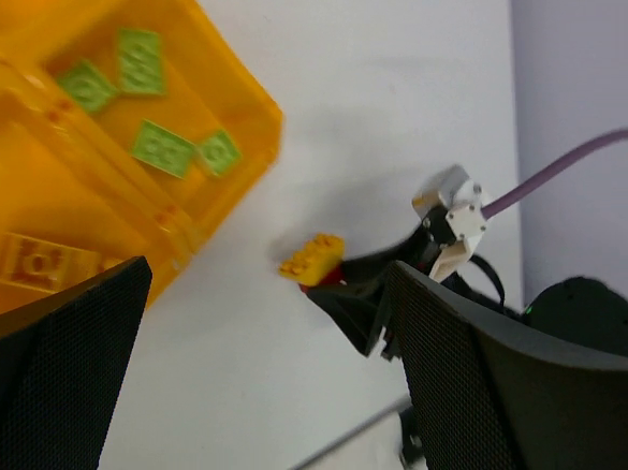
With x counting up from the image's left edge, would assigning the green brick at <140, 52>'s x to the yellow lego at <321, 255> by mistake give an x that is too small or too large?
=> too small
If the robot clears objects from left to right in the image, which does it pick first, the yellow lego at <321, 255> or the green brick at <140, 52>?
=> the green brick
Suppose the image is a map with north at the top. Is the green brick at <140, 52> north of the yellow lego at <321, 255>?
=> yes
